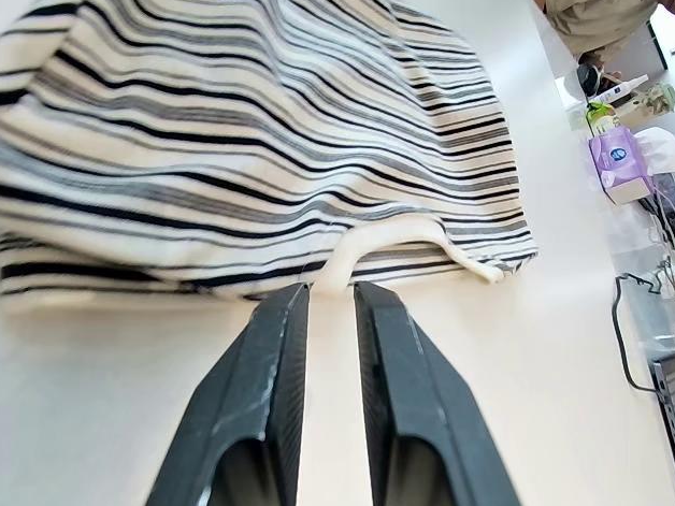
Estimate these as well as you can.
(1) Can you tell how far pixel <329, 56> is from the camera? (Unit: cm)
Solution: 21.2 centimetres
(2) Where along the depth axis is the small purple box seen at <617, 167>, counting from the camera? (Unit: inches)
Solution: 24.6 inches
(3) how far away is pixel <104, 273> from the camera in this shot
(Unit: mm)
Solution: 106 millimetres
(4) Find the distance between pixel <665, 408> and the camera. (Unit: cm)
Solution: 43.9 centimetres
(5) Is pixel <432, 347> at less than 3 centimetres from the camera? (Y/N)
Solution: N
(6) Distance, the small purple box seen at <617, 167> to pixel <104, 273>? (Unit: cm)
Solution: 81.3 centimetres
